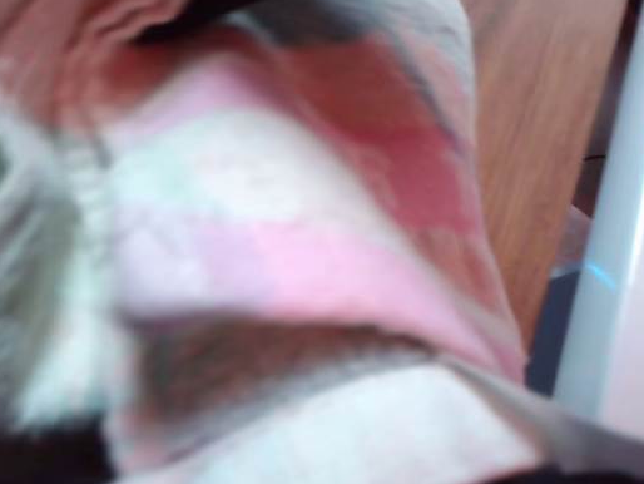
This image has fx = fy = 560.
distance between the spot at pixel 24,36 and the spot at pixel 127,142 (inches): 1.0
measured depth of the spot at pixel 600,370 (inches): 7.1
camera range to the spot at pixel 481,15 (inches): 7.1
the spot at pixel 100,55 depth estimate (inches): 4.4
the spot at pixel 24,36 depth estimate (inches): 4.1
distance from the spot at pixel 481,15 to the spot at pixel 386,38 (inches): 2.1
